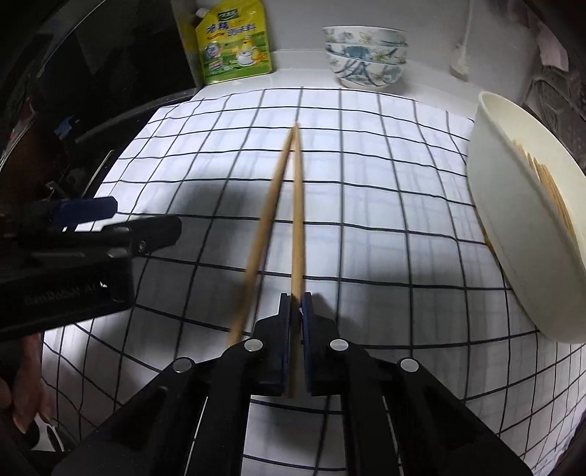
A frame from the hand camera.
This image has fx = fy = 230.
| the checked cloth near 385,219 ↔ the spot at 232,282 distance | 113 millimeters. |
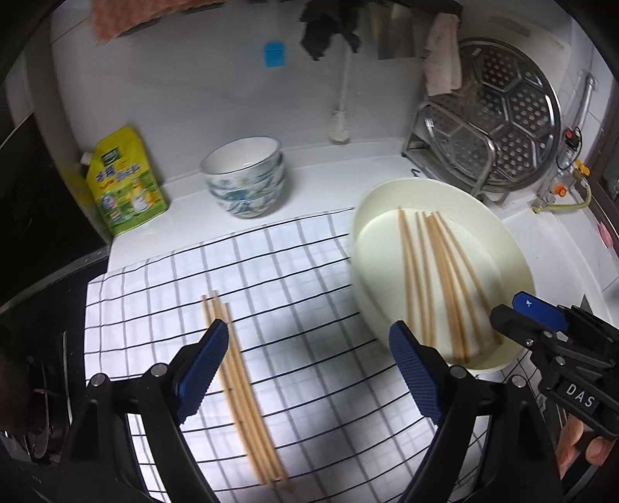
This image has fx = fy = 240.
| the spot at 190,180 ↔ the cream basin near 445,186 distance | 442 millimeters. |
